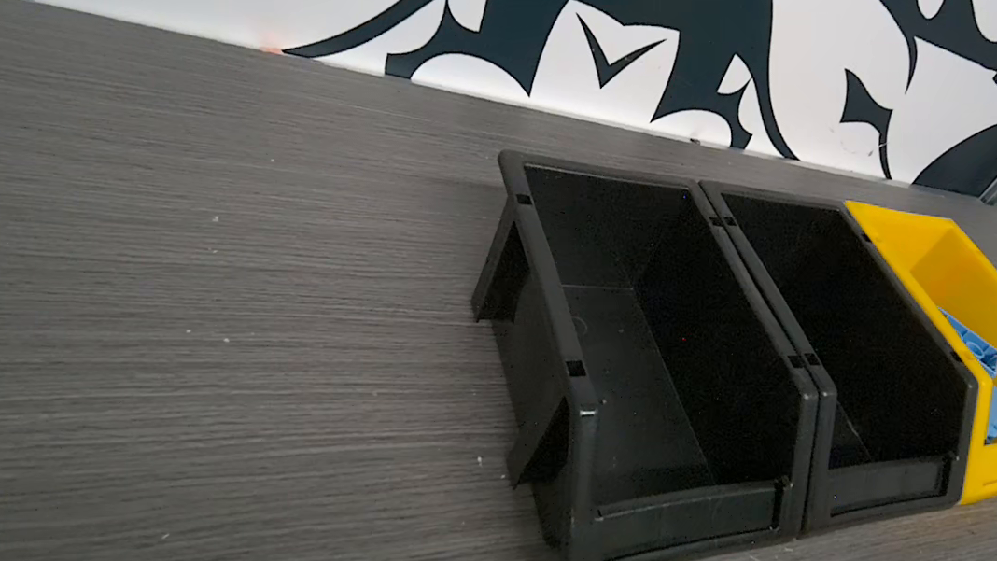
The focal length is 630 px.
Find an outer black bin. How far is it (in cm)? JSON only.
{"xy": [662, 389], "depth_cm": 35.6}
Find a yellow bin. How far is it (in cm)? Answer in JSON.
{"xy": [942, 269], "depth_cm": 46.1}
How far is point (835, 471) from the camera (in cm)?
29.9
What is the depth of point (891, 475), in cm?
31.5
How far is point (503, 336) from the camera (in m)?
0.33
